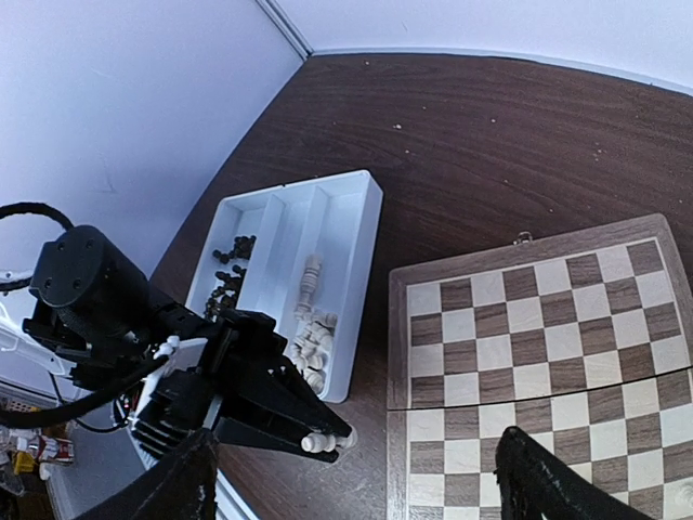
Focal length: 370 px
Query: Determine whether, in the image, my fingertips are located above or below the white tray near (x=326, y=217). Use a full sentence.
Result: The fingertips appear below the white tray near (x=326, y=217) in the image.
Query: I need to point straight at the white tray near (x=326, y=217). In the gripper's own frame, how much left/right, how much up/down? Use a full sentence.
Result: In the gripper's frame, pointing the fingers straight at the white tray near (x=326, y=217) calls for a shift of 3.7 cm to the left and 6.1 cm down.
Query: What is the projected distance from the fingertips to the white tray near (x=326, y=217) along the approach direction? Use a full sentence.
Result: Along the tool axis, the white tray sits beyond the tool tip by 40.8 cm.
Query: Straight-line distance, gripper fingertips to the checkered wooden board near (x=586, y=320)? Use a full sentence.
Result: The checkered wooden board near (x=586, y=320) sits 26.0 cm from the gripper's fingertips.
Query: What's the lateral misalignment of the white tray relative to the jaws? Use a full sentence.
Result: The left/right displacement of the white tray relative to the tool tip is 3.7 cm to the left.
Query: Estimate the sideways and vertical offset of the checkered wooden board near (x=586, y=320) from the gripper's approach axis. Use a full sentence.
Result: Aligning the claw with the checkered wooden board near (x=586, y=320) in the tool frame takes 19.5 cm to the right and 6.7 cm down.
